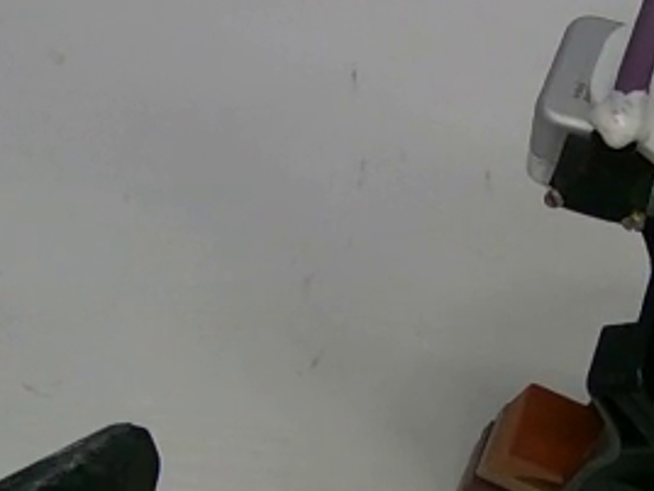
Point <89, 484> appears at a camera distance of 12.8 centimeters.
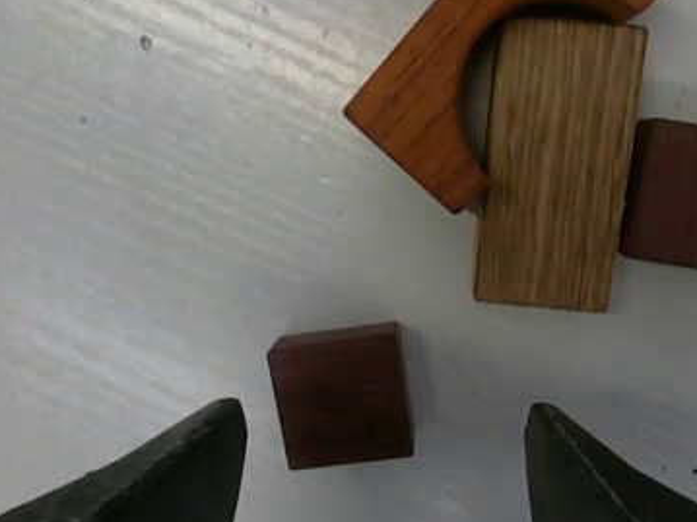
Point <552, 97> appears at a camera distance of 15.5 centimeters.
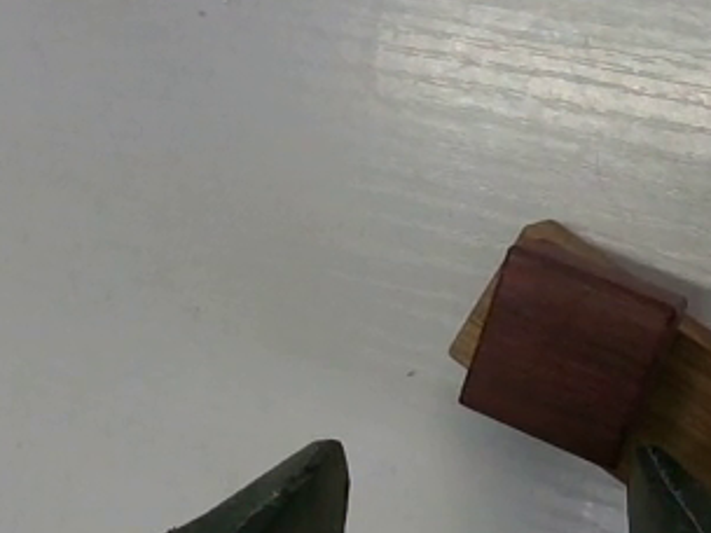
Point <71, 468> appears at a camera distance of 23.9 centimeters.
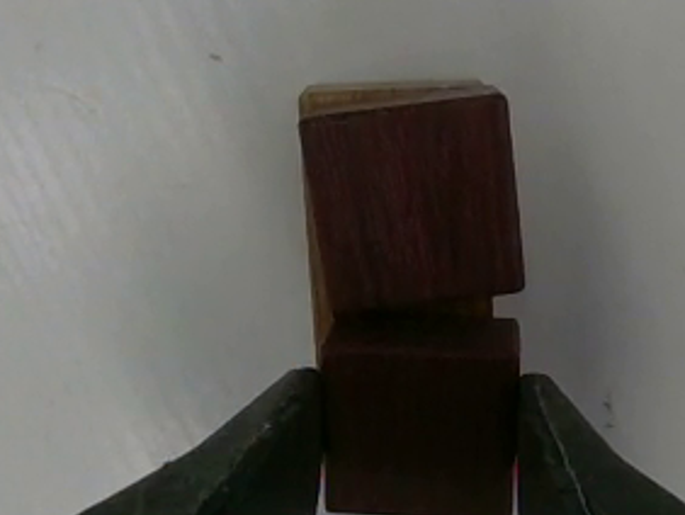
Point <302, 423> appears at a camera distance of 13.1 centimeters.
